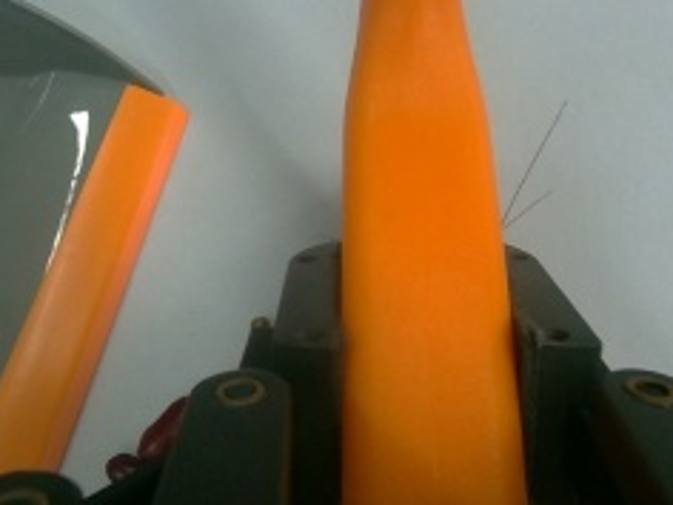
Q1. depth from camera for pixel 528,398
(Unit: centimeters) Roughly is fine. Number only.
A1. 8

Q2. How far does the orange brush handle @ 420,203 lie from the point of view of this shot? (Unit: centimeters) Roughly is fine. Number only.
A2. 9

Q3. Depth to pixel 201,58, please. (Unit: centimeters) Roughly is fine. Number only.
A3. 17

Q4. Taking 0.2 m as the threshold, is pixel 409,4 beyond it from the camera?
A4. No

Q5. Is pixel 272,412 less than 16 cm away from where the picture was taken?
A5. Yes

